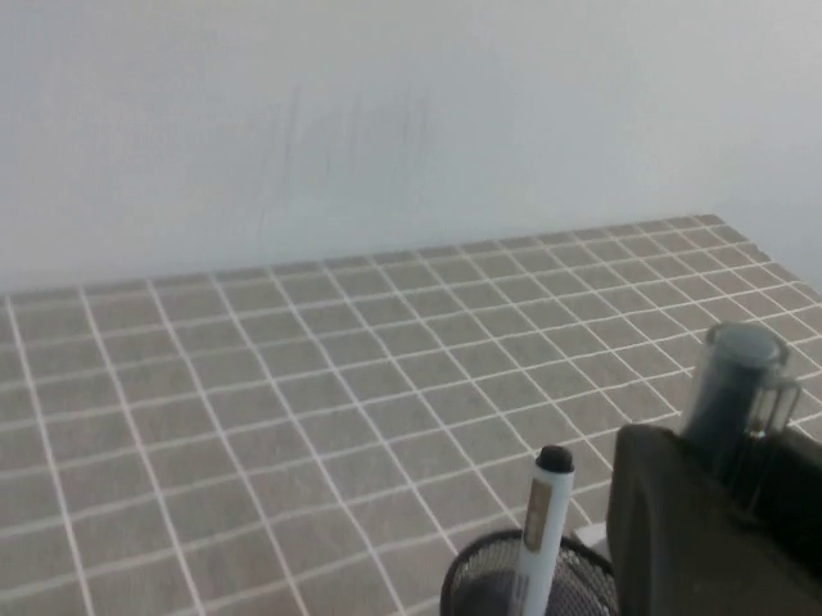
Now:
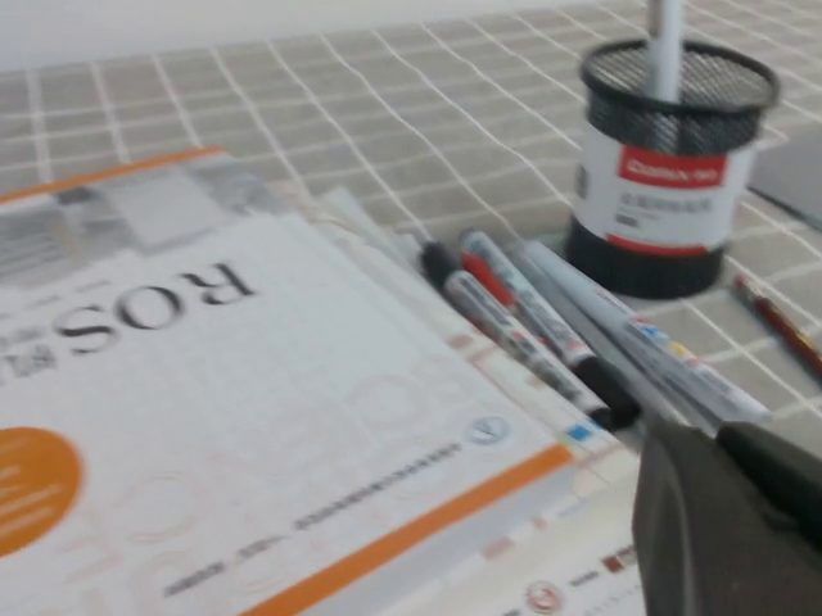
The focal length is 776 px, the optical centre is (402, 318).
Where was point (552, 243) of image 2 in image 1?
out of view
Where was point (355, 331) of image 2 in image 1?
out of view
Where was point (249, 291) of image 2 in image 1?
out of view
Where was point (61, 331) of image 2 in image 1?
out of view
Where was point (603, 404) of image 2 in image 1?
out of view
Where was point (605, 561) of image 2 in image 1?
out of view
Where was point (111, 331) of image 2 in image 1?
out of view
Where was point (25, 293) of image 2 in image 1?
out of view
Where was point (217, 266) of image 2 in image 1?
out of view
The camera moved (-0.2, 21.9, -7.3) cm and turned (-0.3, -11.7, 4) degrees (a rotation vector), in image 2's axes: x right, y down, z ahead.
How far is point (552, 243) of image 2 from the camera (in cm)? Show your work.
In image 1: out of view, so can't triangulate
Depth by eye ~ 42.0 cm
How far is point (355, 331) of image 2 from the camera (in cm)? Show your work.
In image 1: out of view, so can't triangulate
Depth by eye ~ 28.4 cm
